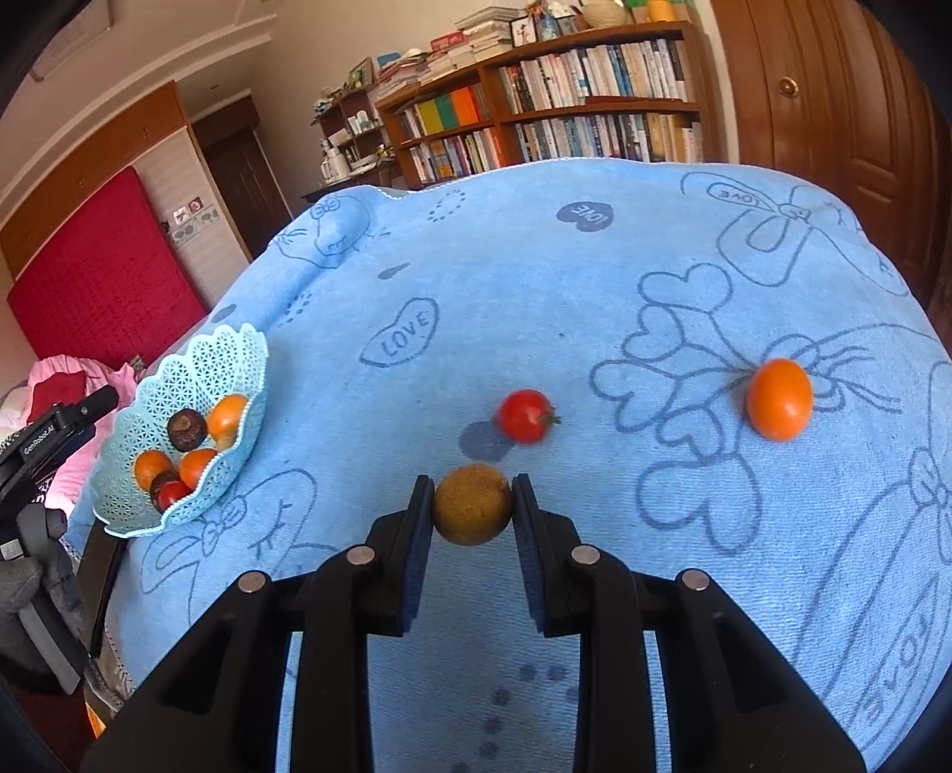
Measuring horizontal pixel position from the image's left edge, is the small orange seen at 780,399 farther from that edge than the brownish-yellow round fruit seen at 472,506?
Yes.
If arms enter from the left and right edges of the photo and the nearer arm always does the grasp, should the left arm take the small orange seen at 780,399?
No.
